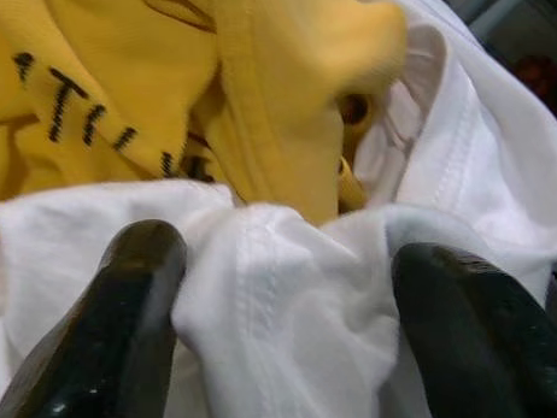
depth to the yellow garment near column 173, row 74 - 13.9 cm
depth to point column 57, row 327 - 6.6 cm
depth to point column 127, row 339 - 6.3 cm
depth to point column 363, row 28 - 16.0 cm
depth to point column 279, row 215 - 10.0 cm
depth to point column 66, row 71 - 13.2 cm
